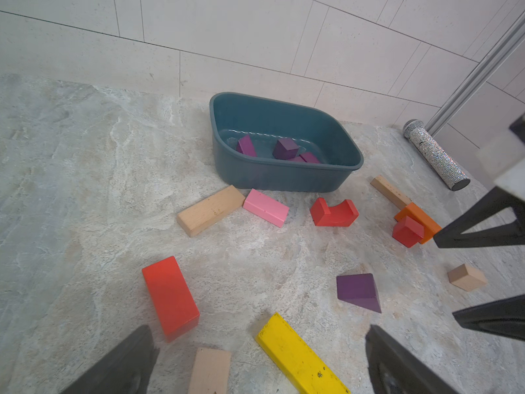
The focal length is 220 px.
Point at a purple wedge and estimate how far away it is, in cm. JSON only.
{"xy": [358, 291], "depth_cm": 26.8}
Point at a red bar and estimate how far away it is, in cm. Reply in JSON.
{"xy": [170, 296], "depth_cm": 19.8}
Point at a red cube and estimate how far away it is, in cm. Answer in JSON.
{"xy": [408, 230], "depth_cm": 35.0}
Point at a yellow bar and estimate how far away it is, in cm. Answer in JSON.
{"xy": [298, 355], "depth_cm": 20.4}
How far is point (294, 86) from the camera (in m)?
0.53
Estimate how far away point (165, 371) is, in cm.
18.1
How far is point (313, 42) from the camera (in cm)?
47.6
